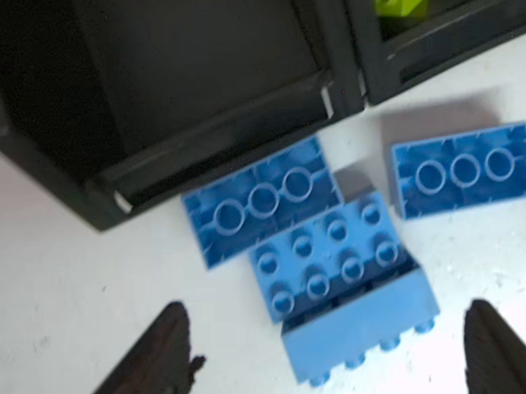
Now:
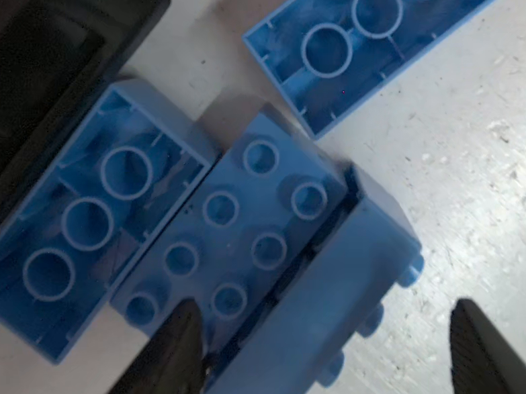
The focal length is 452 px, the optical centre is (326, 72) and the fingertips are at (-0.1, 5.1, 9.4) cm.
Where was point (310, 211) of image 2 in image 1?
[384, 260]
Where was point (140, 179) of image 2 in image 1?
[300, 191]
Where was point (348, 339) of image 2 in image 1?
[372, 347]
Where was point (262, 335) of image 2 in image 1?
[324, 320]
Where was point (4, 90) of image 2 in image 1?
[279, 116]
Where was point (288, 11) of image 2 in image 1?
[420, 146]
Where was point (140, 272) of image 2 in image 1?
[279, 243]
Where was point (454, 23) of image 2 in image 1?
[500, 198]
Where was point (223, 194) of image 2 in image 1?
[342, 223]
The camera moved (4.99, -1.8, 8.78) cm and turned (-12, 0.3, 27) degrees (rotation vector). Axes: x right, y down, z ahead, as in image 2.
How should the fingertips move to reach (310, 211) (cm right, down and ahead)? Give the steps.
Same point in image 1: (384, 260)
Lens distortion: small
Without the rotation = (384, 260) rotated by (12, -0.3, -27) degrees = (432, 117)
Shift in x = 432 - 310 = 122 px
Pixels from centre = 432 - 326 = 106 px
Depth = (focal length × move right - pixels from centre × move ahead) / shift = (452 × 4.99 - 106 × 8.78) / 122 = (2255.48 - 930.68) / 122 = 1324.8 / 122 = 10.9 cm
Right of the camera ≈ -0.4 cm
Down from the camera ≈ 3.1 cm
Offset = (right, down, depth) - fingertips = (-0.4, 3.1, 10.9) - (-0.1, 5.1, 9.4) = (-0.3, -2.0, 1.5) cm
Would closing now pinch that exact spot? no
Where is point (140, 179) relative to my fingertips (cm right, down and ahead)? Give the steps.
Same point in image 1: (300, 191)
Lens distortion: small
Without the rotation = (300, 191) rotated by (12, -0.3, -27) degrees = (332, 96)
Shift in x = 332 - 140 = 192 px
Pixels from centre = 332 - 326 = 6 px
Depth = (focal length × move right - pixels from centre × move ahead) / shift = (452 × 4.99 - 6 × 8.78) / 192 = (2255.48 - 52.68) / 192 = 2202.8 / 192 = 11.5 cm
Right of the camera ≈ -4.8 cm
Down from the camera ≈ 2.5 cm
Offset = (right, down, depth) - fingertips = (-4.8, 2.5, 11.5) - (-0.1, 5.1, 9.4) = (-4.7, -2.6, 2.1) cm
Would closing now pinch that exact spot? no
